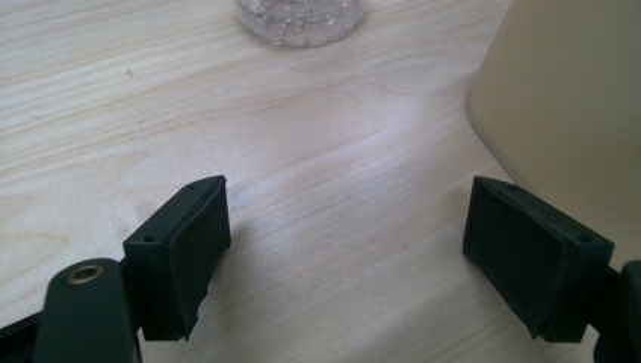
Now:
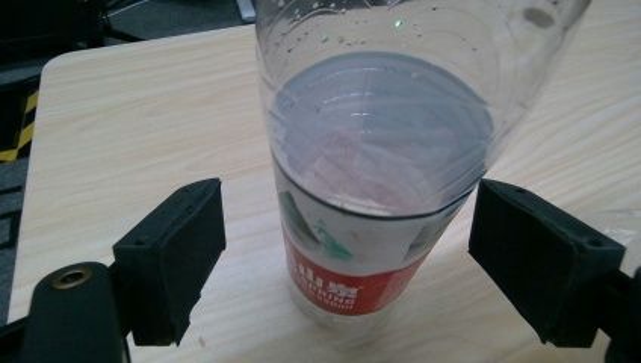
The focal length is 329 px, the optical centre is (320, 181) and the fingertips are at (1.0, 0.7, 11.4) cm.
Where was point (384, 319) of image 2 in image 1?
[354, 42]
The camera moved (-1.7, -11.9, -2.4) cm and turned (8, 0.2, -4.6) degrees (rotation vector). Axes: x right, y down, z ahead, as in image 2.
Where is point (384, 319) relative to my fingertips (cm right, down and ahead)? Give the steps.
In image 1: (354, 42)
Lens distortion: small
Corrected for the turn = (354, 42) rotated by (-8, -0.2, 4.6) degrees = (360, 96)
Shift in y = 96 - 319 = -223 px
Pixels from centre = 96 - 181 = -85 px
Depth = (focal length × move down - pixels from centre × move ahead) / shift = (329 × (-11.9) - (-85) × (-2.4)) / (-223) = (-3915.1 - 204) / (-223) = -4119.1 / (-223) = 18.5 cm
Right of the camera = (x - centre x) × depth / focal length = (384 - 320) × 18.5 / 329 = 3.6 cm
Down from the camera = (y - centre y) × depth / focal length = (319 - 181) × 18.5 / 329 = 7.8 cm
From the fingertips = (right, down, depth) - fingertips = (3.6, 7.8, 18.5) - (1.0, 0.7, 11.4) = (2.6, 7.1, 7.1) cm
Between the fingers? no
